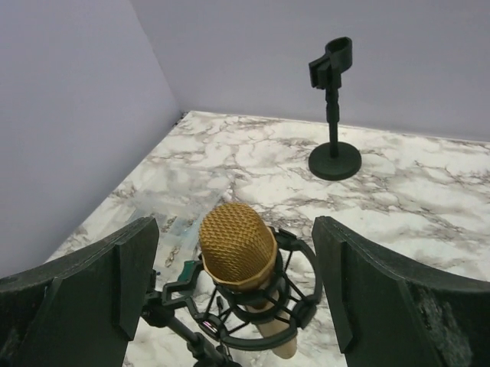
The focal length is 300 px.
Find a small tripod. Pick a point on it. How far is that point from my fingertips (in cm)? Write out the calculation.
Where the fingertips would meet: at (234, 224), depth ≈ 14.9 cm
Small tripod: at (334, 160), depth ≈ 62.7 cm
Ahead = object depth - fingertip depth = 62.7 - 14.9 = 47.8 cm
Right of the fingertips ≈ 18.8 cm
Down from the fingertips ≈ -7.0 cm
Total distance = √(ahead² + right² + down²) = √(47.8² + 18.8² + (-7.0)²) = 51.8 cm
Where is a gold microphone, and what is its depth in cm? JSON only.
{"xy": [239, 246], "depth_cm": 17.2}
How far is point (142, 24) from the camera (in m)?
0.79
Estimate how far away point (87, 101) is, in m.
0.70
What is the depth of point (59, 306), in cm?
7.3
